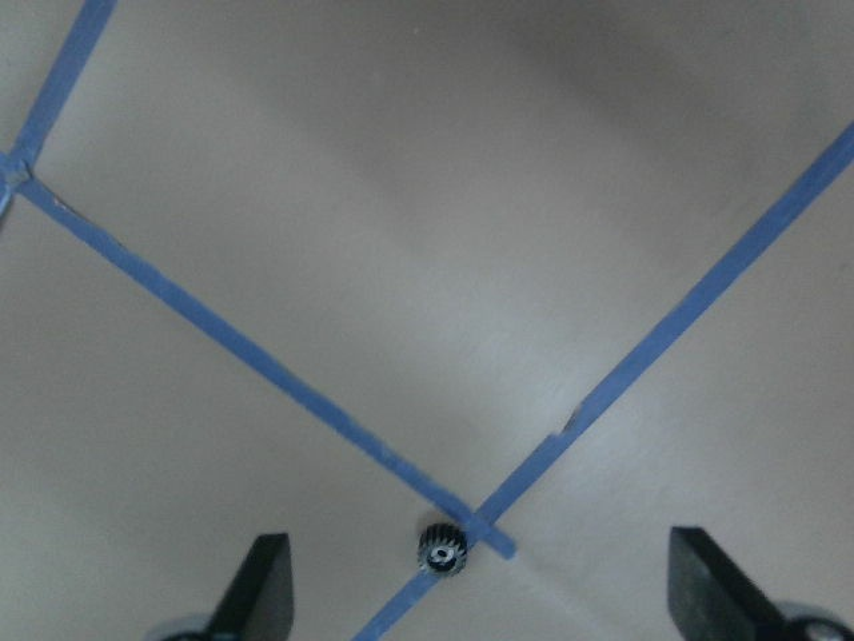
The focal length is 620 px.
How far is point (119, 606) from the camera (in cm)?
31.5
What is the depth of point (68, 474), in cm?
29.4
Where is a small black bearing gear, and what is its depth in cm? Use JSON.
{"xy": [443, 546], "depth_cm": 28.0}
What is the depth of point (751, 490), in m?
0.264
